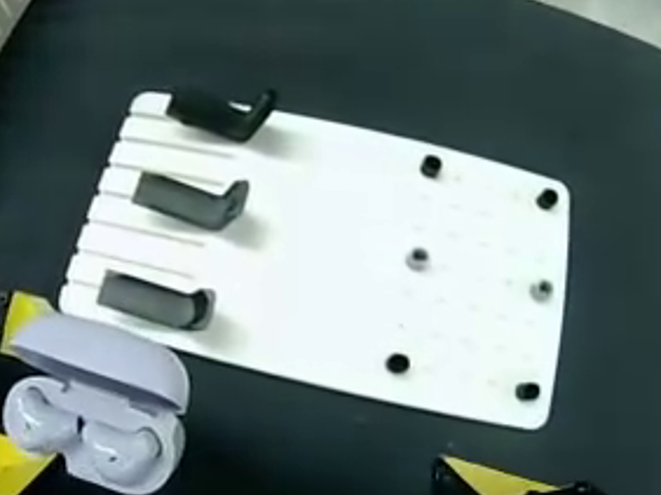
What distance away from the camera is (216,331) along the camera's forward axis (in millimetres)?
265

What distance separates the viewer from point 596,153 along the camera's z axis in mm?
327

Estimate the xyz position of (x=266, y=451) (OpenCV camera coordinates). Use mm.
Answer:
(-33, 112, 253)

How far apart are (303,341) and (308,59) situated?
0.648 feet

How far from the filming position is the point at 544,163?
32.0cm

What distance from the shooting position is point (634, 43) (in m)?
0.373

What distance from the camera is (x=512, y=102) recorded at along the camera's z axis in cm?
33.4

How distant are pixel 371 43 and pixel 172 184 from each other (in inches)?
7.27

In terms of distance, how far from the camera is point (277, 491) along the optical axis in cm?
24.7

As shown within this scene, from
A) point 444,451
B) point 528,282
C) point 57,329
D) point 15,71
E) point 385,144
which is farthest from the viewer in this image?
point 15,71

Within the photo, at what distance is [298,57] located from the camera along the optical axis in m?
0.336

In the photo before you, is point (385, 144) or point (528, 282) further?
point (385, 144)

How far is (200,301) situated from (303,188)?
0.313ft

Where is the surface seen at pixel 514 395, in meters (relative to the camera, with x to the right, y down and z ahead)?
(0.108, 0.082, 0.262)

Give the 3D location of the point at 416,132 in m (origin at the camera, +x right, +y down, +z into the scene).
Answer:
(0.058, -0.076, 0.320)

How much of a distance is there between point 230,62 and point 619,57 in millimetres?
333

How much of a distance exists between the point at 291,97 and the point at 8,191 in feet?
0.691

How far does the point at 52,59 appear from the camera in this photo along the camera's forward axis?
1.089 ft

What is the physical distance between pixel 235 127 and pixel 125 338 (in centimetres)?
20.0

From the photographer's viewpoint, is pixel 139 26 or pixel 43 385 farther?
pixel 139 26

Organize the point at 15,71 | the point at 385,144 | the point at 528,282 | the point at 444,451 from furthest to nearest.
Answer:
the point at 15,71
the point at 385,144
the point at 528,282
the point at 444,451

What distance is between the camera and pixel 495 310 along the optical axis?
0.908 ft
